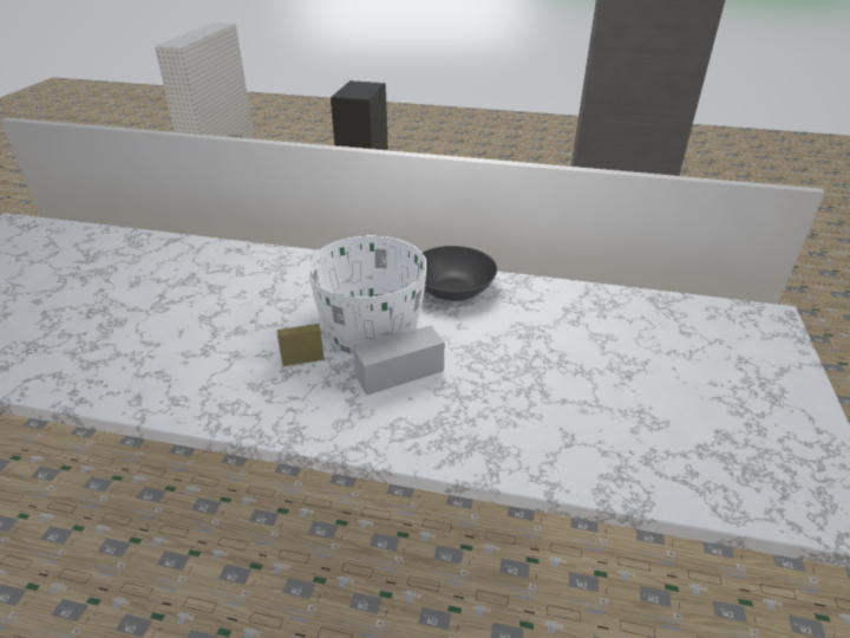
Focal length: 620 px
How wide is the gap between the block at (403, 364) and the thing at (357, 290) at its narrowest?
approximately 2.2 centimeters
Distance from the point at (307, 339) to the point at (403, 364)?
approximately 18.7 centimeters
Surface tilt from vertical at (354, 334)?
approximately 9 deg
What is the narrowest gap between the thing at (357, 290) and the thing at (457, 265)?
approximately 2.6 centimeters
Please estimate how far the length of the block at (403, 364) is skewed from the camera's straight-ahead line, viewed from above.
approximately 64 deg
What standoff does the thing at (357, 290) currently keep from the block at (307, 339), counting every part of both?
approximately 1.6 centimeters
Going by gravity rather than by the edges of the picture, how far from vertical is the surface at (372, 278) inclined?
approximately 9 deg
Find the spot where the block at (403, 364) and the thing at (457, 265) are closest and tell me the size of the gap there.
approximately 13.4 centimeters
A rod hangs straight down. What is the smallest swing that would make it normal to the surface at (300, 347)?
approximately 90 deg
